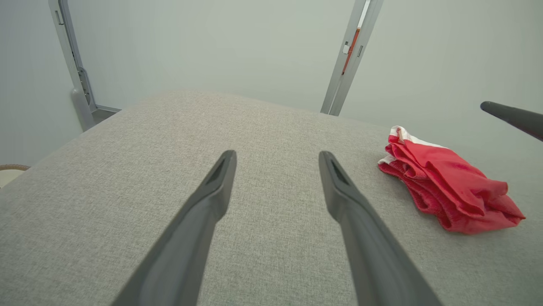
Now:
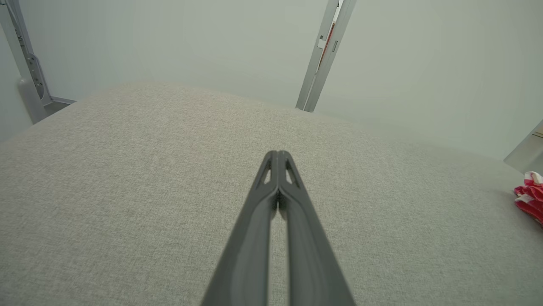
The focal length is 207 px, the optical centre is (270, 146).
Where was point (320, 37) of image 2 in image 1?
[345, 43]
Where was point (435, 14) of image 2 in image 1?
[464, 15]
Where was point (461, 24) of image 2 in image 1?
[493, 24]
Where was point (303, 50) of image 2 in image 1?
[328, 56]
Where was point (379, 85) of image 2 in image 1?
[407, 88]
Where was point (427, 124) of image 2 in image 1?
[459, 128]
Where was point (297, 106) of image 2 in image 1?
[321, 111]
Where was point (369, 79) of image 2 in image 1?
[396, 83]
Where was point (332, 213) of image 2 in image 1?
hidden
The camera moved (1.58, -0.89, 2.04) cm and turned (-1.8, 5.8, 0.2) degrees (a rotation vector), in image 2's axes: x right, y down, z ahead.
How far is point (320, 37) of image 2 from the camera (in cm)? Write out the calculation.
In image 1: (345, 43)
Lens distortion: small
Corrected for the turn = (345, 43) rotated by (1.8, -5.8, -0.2) degrees = (323, 38)
Shift in x = 323 - 320 = 3 px, too small to triangulate
Depth by eye ≈ 67.2 cm
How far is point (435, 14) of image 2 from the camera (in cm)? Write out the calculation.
In image 1: (464, 15)
Lens distortion: too large to triangulate
Depth by eye ≈ 61.5 cm
